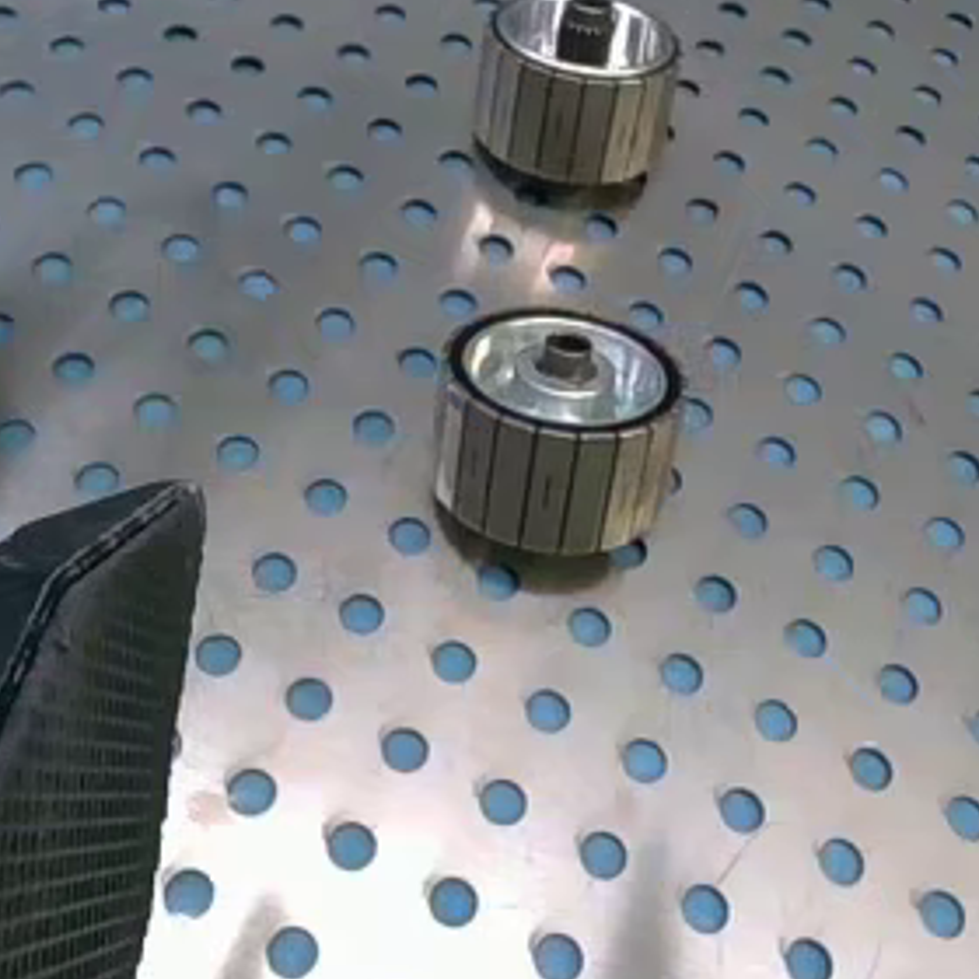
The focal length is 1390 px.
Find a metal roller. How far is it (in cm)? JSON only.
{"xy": [554, 421], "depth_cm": 19.1}
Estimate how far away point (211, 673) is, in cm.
19.4
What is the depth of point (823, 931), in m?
0.19
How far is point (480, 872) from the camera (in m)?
0.18
